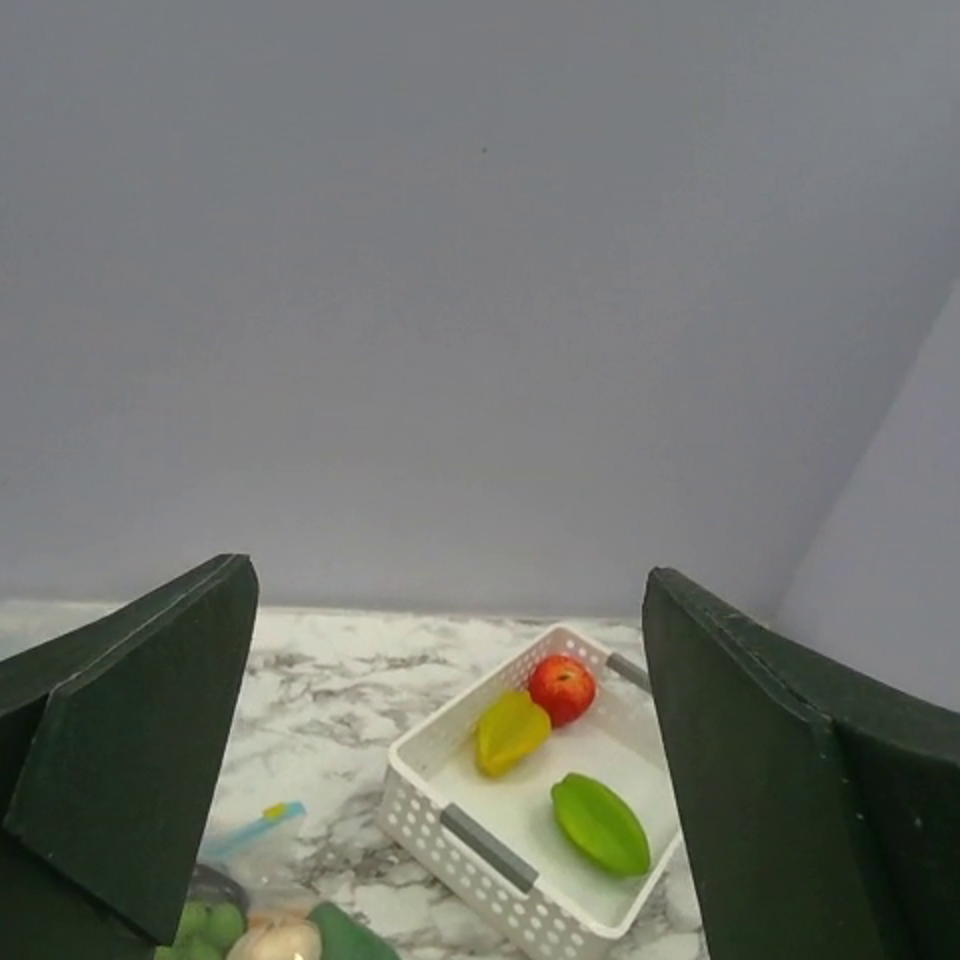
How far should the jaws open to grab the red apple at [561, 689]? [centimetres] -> Somewhere near 6.1 centimetres.
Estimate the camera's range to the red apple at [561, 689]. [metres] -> Around 0.756 metres.
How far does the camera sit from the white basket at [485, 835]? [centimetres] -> Looks like 55.0 centimetres.
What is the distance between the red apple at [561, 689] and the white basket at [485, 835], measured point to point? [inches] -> Just about 8.9 inches.
